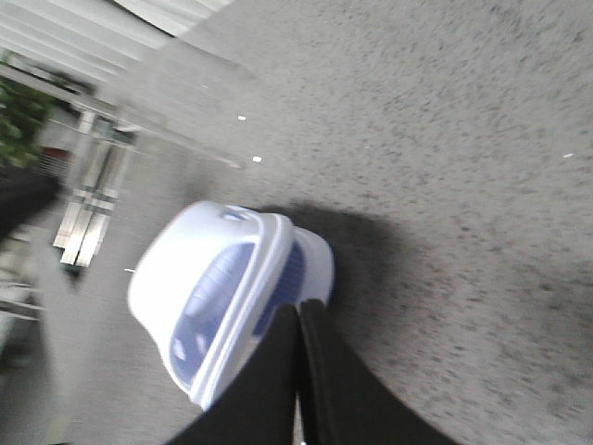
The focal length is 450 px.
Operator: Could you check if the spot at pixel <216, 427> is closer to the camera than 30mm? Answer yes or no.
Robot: No.
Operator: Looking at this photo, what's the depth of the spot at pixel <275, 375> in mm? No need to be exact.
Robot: 80mm.
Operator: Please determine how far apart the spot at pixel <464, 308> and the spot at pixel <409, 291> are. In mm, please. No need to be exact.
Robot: 34mm.
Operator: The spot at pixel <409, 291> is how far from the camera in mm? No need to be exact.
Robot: 239mm.
